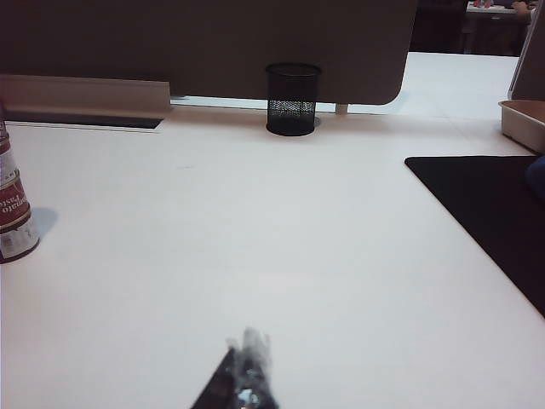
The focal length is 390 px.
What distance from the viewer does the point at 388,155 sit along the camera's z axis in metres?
0.58

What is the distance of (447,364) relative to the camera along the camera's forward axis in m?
0.27

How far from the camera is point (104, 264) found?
35.0 cm

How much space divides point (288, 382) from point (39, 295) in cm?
21.3

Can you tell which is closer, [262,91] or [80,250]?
[80,250]

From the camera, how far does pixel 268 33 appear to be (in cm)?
67.0

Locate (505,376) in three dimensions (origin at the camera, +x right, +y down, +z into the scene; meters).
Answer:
(0.155, 0.117, 0.263)

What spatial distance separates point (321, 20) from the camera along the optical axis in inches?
25.76

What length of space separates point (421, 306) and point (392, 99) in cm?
49.9

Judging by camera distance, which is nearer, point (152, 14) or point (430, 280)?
point (430, 280)

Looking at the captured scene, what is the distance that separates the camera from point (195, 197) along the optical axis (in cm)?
45.9

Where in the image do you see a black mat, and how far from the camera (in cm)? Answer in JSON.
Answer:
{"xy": [490, 213], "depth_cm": 44.5}

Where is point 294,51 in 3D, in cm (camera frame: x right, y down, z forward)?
(3.0, -26.7, 68.4)

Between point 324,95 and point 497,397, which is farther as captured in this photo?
point 324,95

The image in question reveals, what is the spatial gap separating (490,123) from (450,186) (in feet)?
1.02

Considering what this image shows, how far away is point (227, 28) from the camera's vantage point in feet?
2.20

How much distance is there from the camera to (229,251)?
1.215ft
